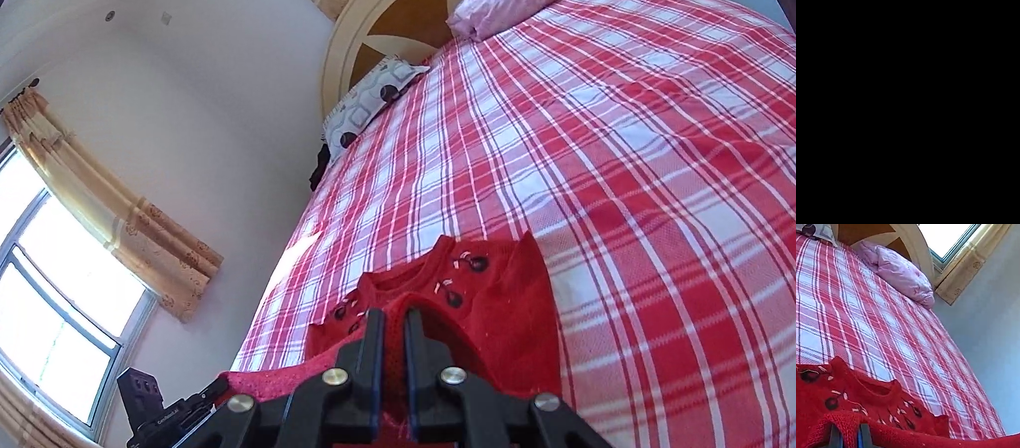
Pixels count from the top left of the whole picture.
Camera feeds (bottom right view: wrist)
Looking through the camera, the spot at (950,296) is about 203.1 cm away.
Out of the spot at (983,400) and the pink pillow at (901,274), the one further from the camera is the pink pillow at (901,274).
The depth of the spot at (921,285) is 147.1 cm.
The offset in depth of the spot at (1002,231) relative to the spot at (807,424) is 156.2 cm.
In this photo, of the spot at (806,232) and the spot at (845,279), the one closer to the camera is the spot at (845,279).
